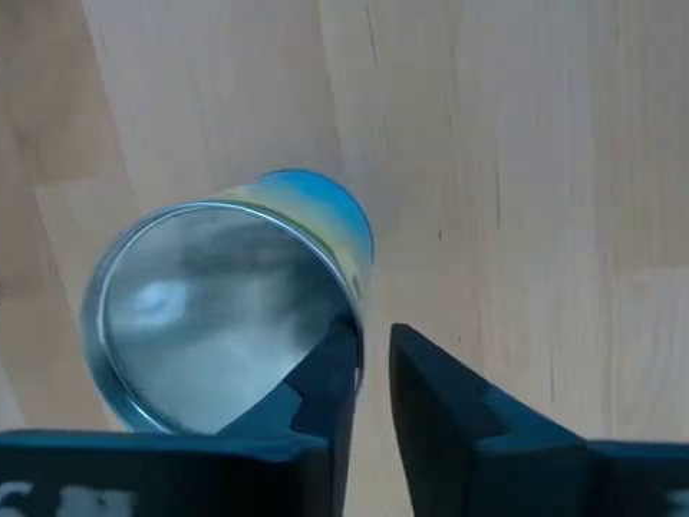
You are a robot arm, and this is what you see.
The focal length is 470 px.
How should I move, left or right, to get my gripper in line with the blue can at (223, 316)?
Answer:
left
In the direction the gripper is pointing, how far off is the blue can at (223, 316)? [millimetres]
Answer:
15
